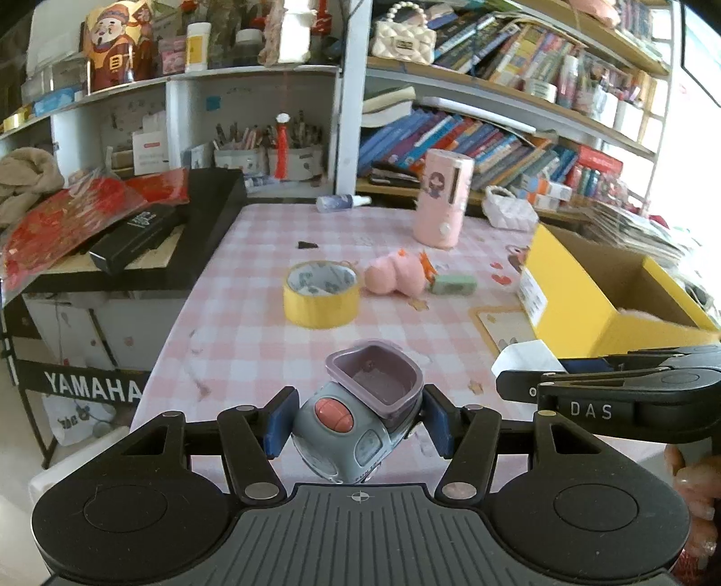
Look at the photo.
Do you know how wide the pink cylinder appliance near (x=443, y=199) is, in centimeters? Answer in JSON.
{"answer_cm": 8.5}
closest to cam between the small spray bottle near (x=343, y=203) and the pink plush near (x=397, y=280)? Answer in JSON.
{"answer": "pink plush"}
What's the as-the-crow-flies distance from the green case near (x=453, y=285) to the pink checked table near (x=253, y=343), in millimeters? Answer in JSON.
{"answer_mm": 272}
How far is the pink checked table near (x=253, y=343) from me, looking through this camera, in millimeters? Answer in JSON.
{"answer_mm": 343}
